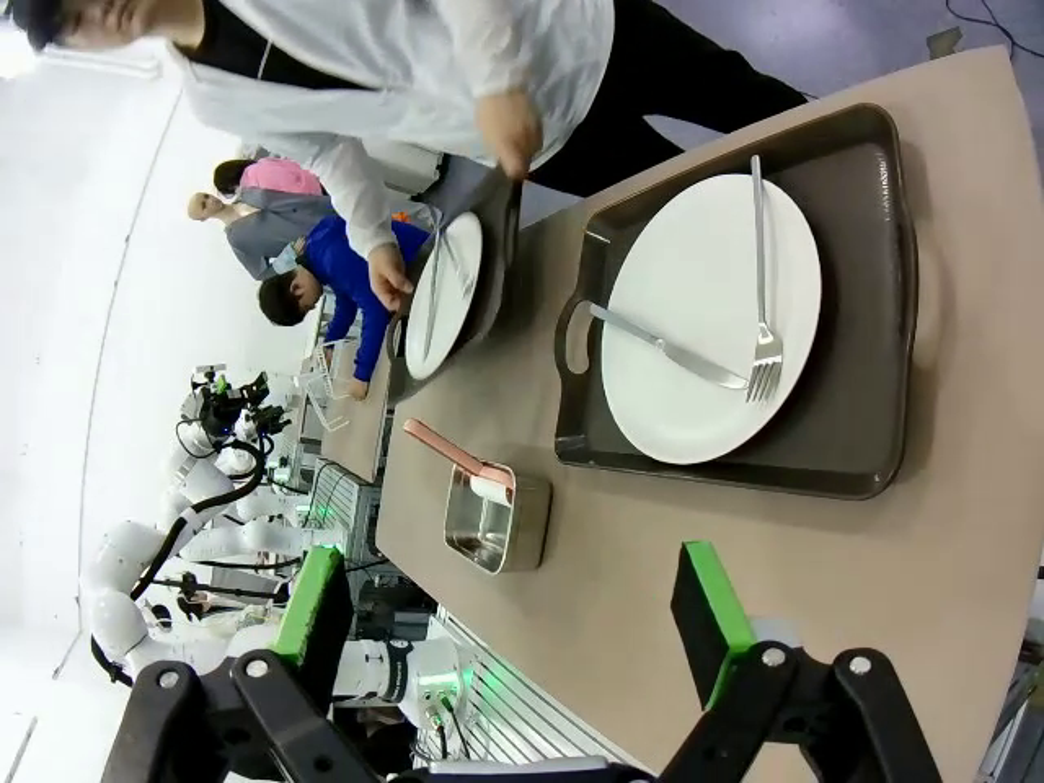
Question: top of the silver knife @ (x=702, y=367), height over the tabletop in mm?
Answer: 35

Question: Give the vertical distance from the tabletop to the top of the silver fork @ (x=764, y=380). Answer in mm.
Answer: 20

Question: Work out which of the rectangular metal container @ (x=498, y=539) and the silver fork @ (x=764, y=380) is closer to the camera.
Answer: silver fork

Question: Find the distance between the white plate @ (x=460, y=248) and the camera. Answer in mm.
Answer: 853

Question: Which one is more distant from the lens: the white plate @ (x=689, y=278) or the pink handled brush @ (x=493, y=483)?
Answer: pink handled brush

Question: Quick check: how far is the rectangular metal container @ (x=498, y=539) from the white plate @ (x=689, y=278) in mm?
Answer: 424

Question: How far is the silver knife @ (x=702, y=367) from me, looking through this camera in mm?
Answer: 487

